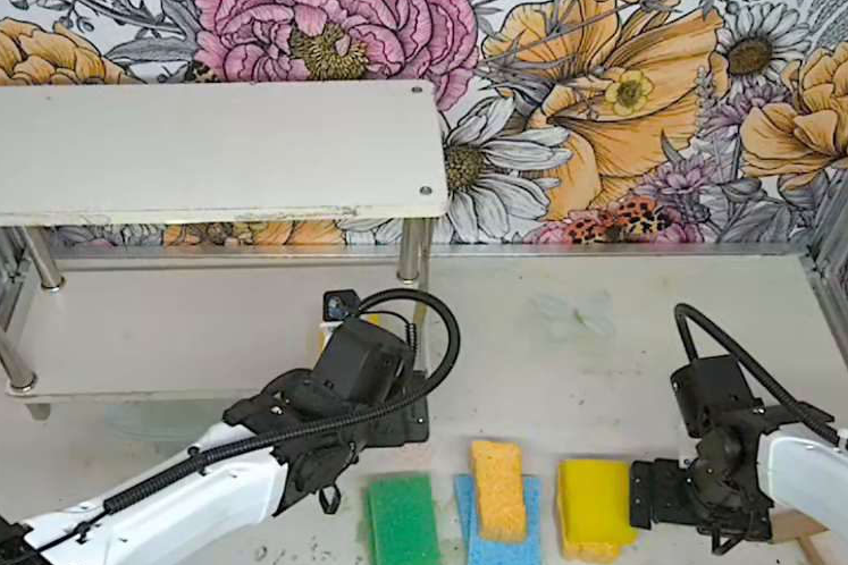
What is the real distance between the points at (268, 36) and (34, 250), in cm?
38.6
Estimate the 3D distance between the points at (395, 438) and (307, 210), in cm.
22.7
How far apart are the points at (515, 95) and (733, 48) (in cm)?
26.7
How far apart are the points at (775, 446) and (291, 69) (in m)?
0.713
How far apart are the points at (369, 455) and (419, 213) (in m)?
0.343
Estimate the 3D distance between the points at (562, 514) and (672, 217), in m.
0.536
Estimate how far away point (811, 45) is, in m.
1.051
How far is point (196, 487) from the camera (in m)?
0.554
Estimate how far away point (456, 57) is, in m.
1.054
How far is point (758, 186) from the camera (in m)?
1.212
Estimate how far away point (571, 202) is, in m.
1.218
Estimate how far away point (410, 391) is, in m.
0.819
